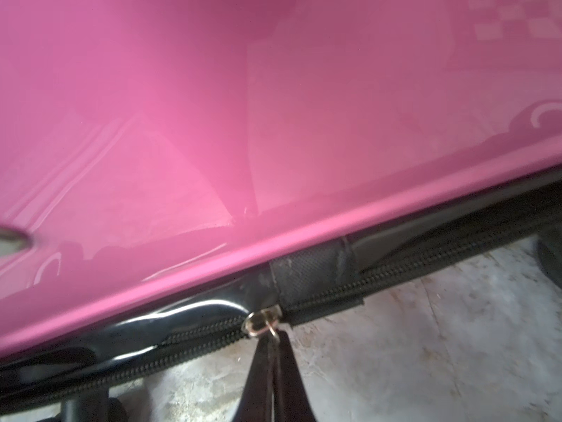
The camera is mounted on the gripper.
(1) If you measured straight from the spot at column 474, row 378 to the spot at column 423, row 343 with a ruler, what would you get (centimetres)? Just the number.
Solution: 3.2
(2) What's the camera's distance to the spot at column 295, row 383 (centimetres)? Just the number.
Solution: 6.9
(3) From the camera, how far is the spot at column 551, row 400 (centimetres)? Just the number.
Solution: 15.0
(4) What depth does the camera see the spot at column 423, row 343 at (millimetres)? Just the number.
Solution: 169
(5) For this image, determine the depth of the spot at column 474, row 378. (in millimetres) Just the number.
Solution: 159
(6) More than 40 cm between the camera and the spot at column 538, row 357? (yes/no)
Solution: no
